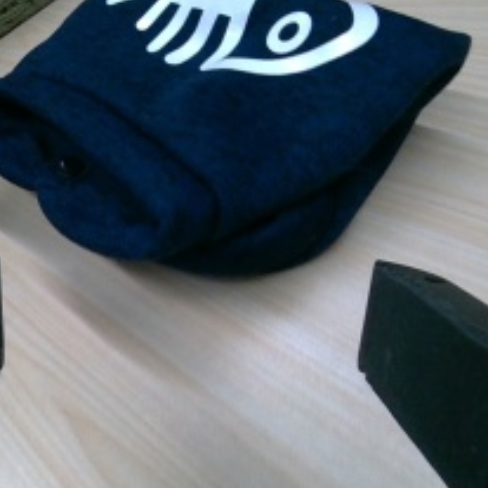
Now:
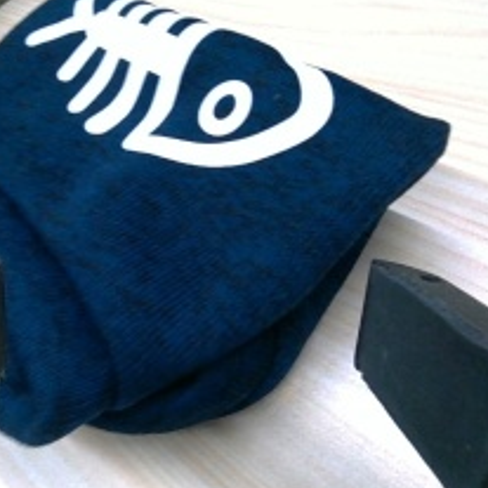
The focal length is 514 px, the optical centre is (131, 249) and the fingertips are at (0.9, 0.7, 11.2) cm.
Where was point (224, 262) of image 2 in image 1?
[296, 134]
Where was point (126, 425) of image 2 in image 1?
[214, 261]
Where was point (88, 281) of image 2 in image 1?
[188, 144]
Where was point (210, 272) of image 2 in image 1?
[286, 141]
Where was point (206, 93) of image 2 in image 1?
[272, 23]
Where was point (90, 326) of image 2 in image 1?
[192, 173]
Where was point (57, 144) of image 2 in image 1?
[143, 70]
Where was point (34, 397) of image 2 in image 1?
[154, 216]
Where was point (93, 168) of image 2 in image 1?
[177, 83]
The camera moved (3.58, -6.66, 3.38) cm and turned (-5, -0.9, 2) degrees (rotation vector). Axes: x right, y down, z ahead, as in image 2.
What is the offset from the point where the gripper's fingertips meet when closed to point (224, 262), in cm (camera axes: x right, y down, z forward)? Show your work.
Same point in image 1: (296, 134)
Lens distortion: small
With the camera's turn undone = (296, 134) rotated by (5, 0.9, -2) degrees = (304, 79)
Disparity in y = 79 − 262 = -183 px
Pixels from centre = 79 − 249 = -170 px
Depth = (focal length × move down − pixels from centre × move ahead) / disparity = (514 × (-6.66) − (-170) × 3.38) / (-183) = (-3423.24 − (-574.6)) / (-183) = -2848.64 / (-183) = 15.6 cm
Right of the camera = (x − centre x) × depth / focal length = (224 − 131) × 15.6 / 514 = 2.8 cm
Down from the camera = (y − centre y) × depth / focal length = (262 − 249) × 15.6 / 514 = 0.4 cm
From the fingertips = (right, down, depth) − fingertips = (2.8, 0.4, 15.6) − (0.9, 0.7, 11.2) = (1.9, -0.3, 4.4) cm
Between the fingers? no
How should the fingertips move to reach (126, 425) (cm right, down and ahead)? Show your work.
Same point in image 1: (214, 261)
Lens distortion: small
With the camera's turn undone = (214, 261) rotated by (5, 0.9, -2) degrees = (222, 213)
Disparity in y = 213 − 425 = -212 px
Pixels from centre = 213 − 249 = -36 px
Depth = (focal length × move down − pixels from centre × move ahead) / disparity = (514 × (-6.66) − (-36) × 3.38) / (-212) = (-3423.24 − (-121.68)) / (-212) = -3301.56 / (-212) = 15.6 cm
Right of the camera = (x − centre x) × depth / focal length = (126 − 131) × 15.6 / 514 = -0.2 cm
Down from the camera = (y − centre y) × depth / focal length = (425 − 249) × 15.6 / 514 = 5.3 cm
From the fingertips = (right, down, depth) − fingertips = (-0.2, 5.3, 15.6) − (0.9, 0.7, 11.2) = (-1.1, 4.6, 4.4) cm
Between the fingers? no
